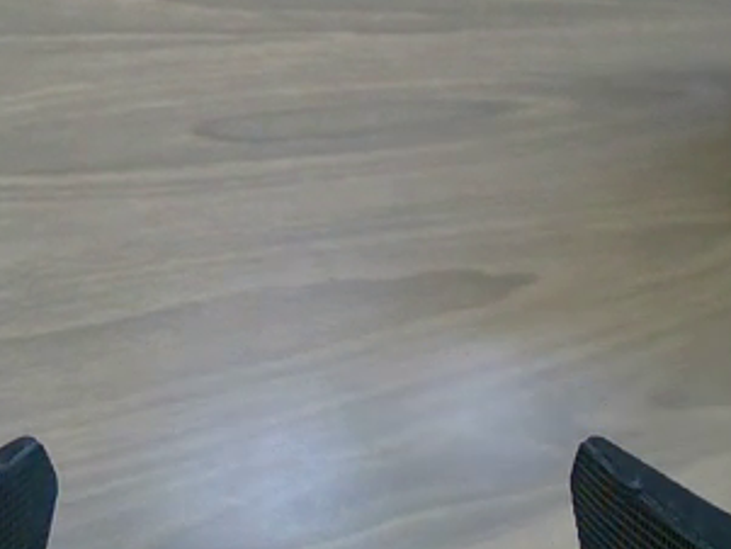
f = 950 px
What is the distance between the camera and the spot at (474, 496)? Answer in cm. ~35.4 centimeters.
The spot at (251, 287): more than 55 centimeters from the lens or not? No.
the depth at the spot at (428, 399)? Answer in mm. ~361 millimeters.
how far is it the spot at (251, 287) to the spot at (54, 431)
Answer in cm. ~8.8 centimeters.
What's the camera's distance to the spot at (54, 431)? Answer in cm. ~30.3 centimeters.
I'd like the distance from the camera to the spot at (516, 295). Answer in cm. ~39.6 centimeters.
